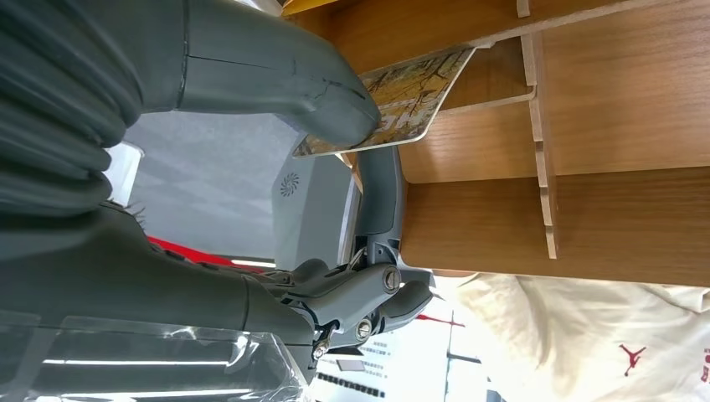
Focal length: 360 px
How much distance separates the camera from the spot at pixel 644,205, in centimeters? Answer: 19.6 centimeters
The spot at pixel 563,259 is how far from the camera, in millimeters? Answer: 203 millimeters
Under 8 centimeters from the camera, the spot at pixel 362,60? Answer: nope
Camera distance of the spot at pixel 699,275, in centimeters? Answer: 17.5 centimeters
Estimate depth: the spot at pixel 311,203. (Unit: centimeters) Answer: 107.1 centimeters
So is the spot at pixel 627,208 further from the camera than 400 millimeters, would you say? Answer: nope
